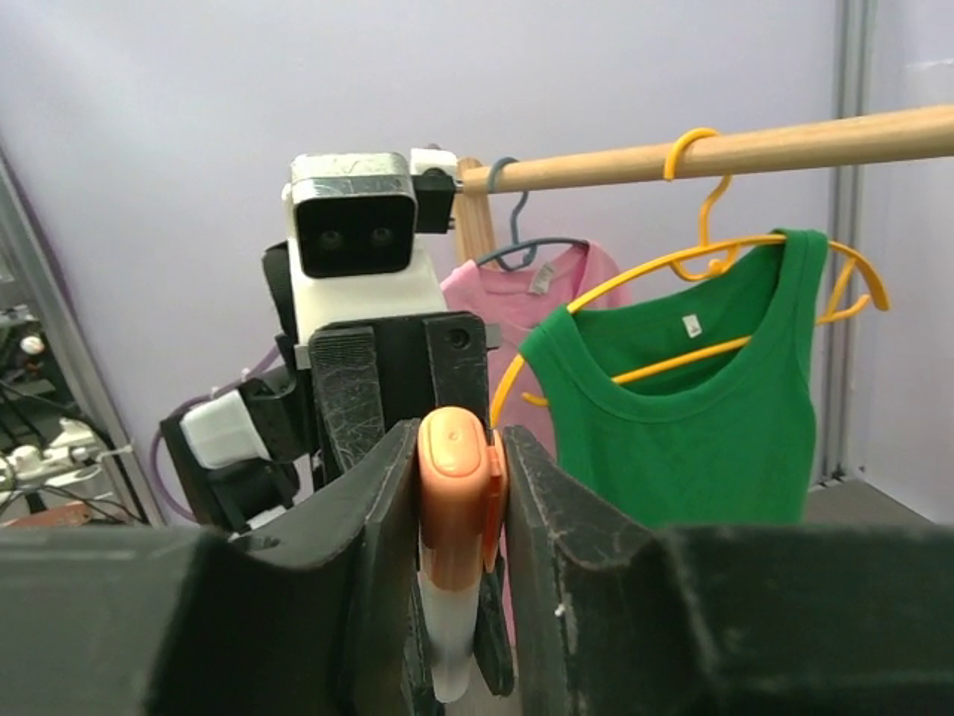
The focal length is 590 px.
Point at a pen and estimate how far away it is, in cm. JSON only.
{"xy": [462, 469], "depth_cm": 11.2}
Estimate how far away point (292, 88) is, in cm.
62.3
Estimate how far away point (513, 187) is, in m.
0.560
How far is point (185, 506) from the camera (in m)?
0.748
